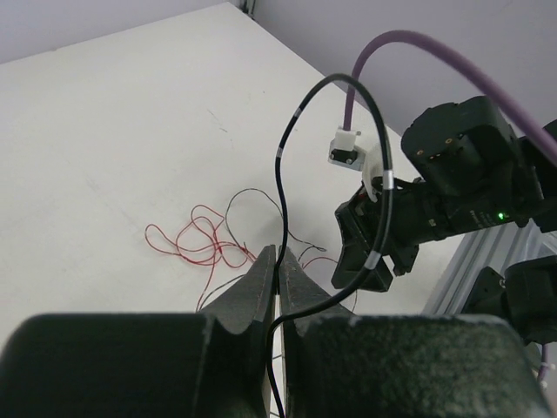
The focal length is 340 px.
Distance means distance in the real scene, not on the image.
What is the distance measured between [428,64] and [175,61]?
482 millimetres

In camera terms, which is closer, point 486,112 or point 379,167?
point 486,112

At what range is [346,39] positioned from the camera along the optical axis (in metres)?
0.726

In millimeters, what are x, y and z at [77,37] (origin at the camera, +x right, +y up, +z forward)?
(-324, 300, 584)

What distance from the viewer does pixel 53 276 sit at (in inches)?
15.26

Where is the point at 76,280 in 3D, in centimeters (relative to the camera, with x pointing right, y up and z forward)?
(-21.9, -7.6, 39.1)

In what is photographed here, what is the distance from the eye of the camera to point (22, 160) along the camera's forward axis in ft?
1.489

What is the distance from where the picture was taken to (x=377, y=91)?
74.6 centimetres

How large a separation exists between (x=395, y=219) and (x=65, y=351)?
1.051 ft

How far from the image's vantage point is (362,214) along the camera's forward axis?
0.328m

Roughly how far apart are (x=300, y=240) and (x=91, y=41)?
509mm

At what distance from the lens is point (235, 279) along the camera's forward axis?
437 mm

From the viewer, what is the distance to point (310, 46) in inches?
31.24

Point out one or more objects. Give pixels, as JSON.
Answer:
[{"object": "thin dark banded wire", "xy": [283, 192]}]

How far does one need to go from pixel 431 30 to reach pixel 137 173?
0.571 metres

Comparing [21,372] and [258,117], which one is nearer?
[21,372]

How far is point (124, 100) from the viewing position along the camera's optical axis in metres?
0.553

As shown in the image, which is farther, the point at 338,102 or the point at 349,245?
the point at 338,102
